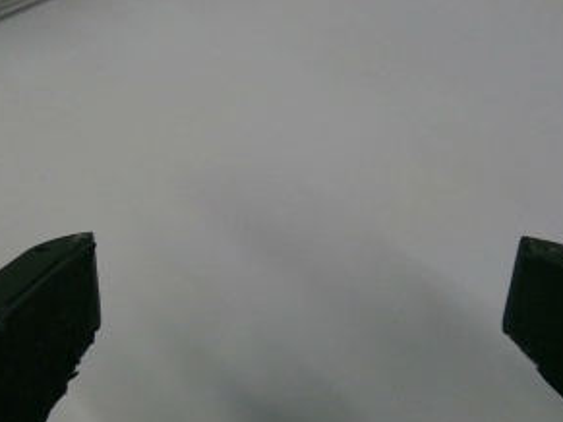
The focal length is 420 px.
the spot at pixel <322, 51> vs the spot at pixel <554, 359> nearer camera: the spot at pixel <554, 359>
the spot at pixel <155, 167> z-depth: 20.6 centimetres
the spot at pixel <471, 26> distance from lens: 28.2 centimetres
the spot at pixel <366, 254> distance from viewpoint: 17.4 centimetres
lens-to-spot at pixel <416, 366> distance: 14.7 centimetres
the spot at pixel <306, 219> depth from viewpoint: 18.6 centimetres
